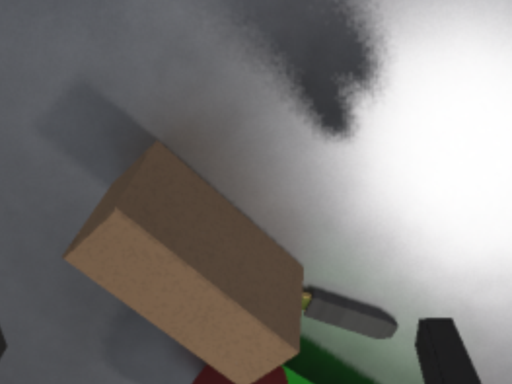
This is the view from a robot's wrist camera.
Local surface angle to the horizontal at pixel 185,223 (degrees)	90
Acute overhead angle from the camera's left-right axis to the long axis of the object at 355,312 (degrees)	18
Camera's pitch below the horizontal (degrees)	58
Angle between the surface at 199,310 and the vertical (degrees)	90
